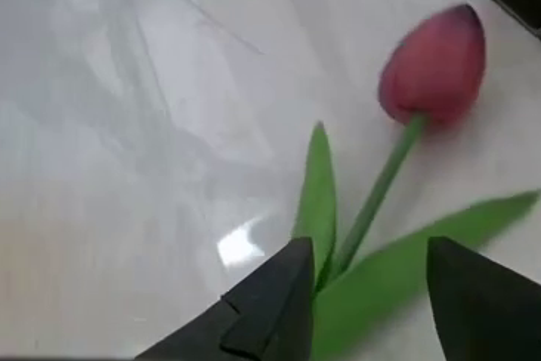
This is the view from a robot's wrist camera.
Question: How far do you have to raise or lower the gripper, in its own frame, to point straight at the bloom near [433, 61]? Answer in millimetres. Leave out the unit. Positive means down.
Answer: -39

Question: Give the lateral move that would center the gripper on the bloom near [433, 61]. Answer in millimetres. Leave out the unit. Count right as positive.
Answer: 26

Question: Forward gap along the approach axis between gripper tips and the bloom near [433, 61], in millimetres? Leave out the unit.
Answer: 72

